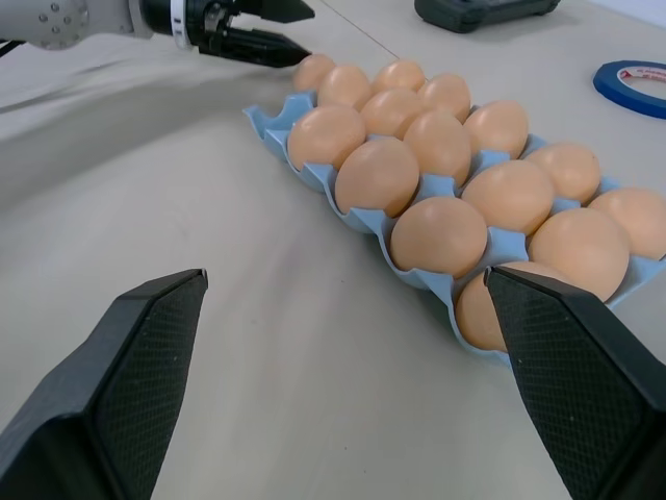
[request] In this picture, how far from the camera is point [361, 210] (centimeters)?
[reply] 21.0 cm
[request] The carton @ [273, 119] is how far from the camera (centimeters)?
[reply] 28.3 cm
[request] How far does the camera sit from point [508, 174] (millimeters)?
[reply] 206 mm
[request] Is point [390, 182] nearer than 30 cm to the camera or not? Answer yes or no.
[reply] yes
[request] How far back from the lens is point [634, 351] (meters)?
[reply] 0.062 m
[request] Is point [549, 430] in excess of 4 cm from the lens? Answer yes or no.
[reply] yes
